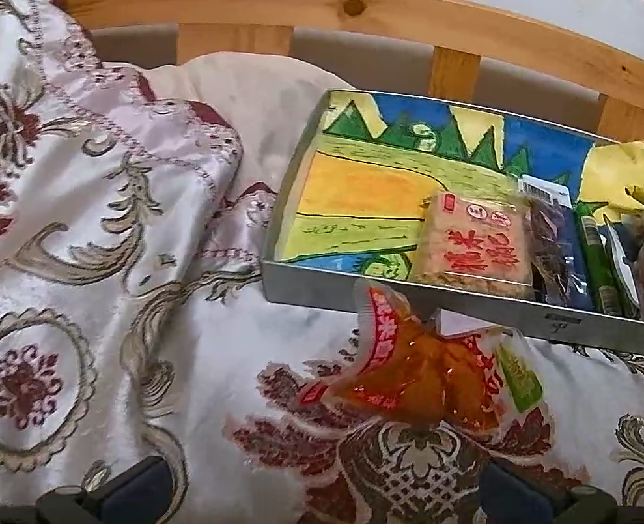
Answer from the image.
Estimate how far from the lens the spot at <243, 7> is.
439 millimeters
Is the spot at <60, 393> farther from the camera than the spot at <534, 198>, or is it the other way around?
the spot at <534, 198>
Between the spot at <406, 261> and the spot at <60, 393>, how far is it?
231 millimeters
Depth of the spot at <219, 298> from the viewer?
291 millimeters
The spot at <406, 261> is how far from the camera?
328 millimeters
